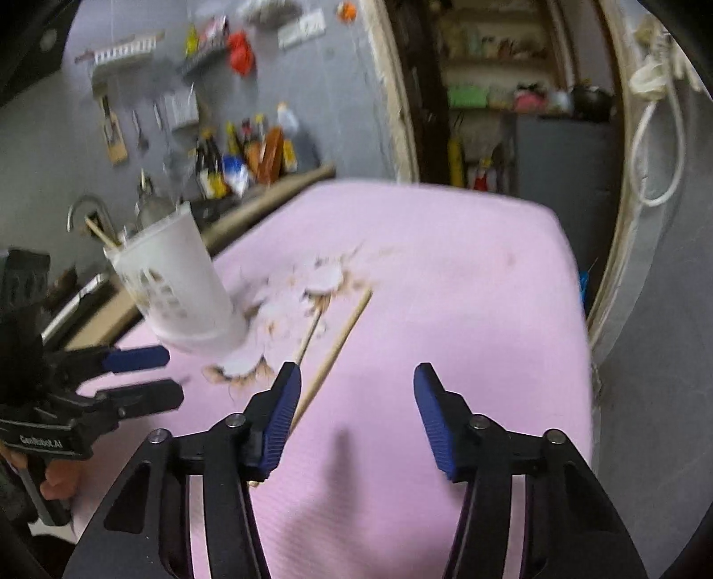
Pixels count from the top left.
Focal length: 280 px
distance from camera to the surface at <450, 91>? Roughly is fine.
52 inches.
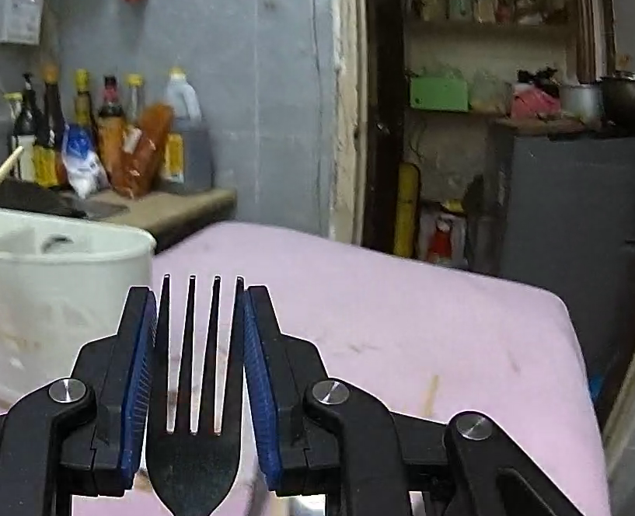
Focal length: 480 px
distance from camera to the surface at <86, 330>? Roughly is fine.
9 inches.
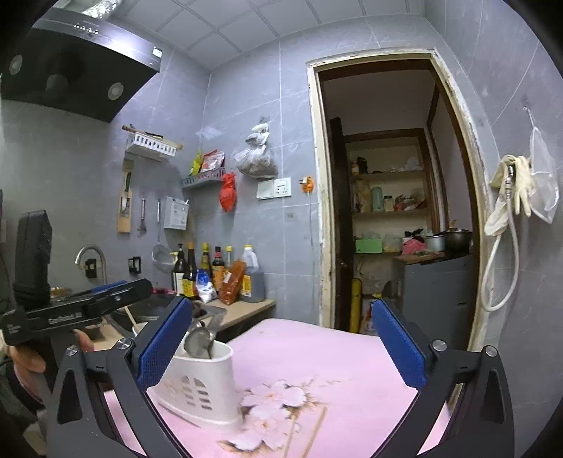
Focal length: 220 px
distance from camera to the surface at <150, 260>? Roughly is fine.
37 inches.
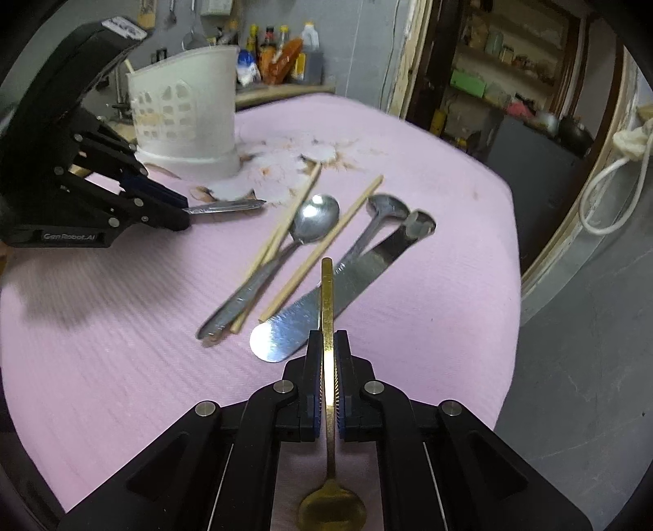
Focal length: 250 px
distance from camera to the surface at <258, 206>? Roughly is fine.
7 inches.
